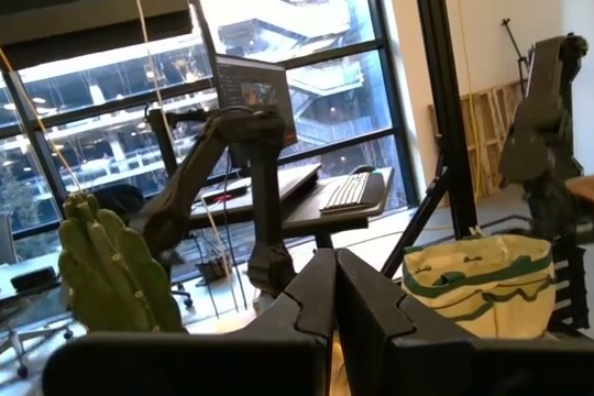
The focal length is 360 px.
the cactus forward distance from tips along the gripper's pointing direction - 13.0 centimetres
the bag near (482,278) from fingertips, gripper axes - 22.8 centimetres right, 19.6 centimetres down and 30.2 centimetres forward
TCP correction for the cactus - 14.6 centimetres left and 8.8 centimetres down
